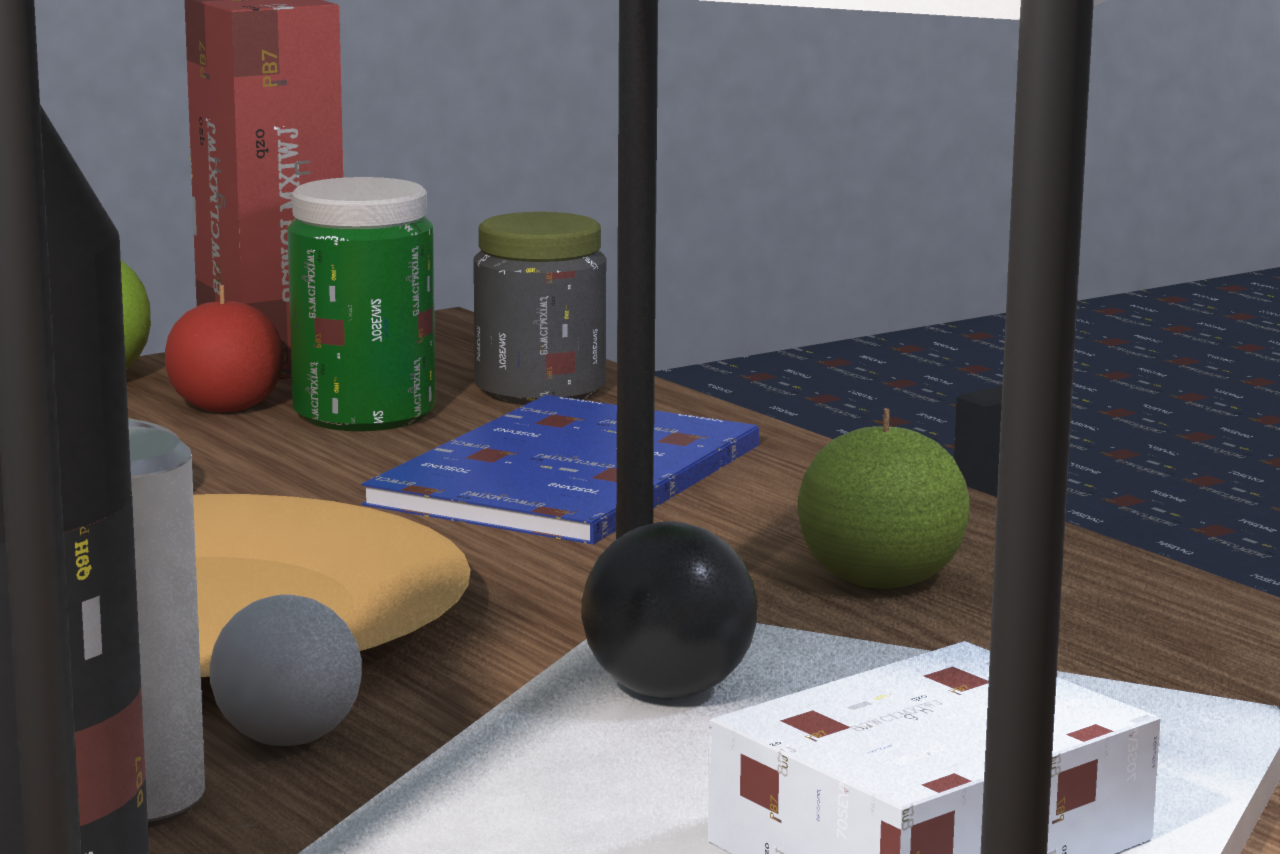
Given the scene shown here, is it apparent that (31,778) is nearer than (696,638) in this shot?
Yes

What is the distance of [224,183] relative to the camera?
1483 mm

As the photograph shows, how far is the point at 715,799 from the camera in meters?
0.871

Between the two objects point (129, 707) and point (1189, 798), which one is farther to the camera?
point (1189, 798)

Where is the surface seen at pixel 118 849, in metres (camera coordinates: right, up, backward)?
(-0.156, -0.126, -0.786)

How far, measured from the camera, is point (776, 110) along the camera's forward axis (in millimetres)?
4837

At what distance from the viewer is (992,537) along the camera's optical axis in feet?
4.073

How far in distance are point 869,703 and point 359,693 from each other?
0.825 ft

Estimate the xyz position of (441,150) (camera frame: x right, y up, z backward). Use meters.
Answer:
(-0.335, 0.467, -4.454)

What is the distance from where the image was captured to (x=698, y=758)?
94.7cm

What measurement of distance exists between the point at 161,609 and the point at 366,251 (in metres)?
0.497

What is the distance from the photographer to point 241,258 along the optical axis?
1478 millimetres

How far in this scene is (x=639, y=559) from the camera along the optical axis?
975 millimetres

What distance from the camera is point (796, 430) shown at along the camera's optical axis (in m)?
1.415

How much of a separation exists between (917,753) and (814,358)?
4.091 m

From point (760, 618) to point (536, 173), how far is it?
3.487m

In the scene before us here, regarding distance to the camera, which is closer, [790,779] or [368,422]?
[790,779]
